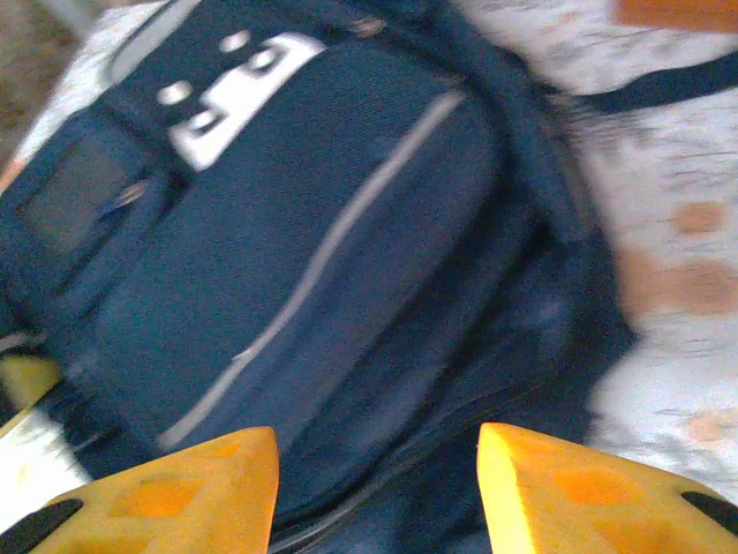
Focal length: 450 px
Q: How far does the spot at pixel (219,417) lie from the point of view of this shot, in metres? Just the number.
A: 0.222
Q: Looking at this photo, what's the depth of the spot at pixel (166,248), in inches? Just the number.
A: 10.7
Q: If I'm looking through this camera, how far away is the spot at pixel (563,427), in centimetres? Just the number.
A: 21.4
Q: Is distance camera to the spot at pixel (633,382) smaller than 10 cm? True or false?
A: false
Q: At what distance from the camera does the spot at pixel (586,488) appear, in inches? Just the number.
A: 2.8
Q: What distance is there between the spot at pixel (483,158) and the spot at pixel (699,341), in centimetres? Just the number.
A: 13.5
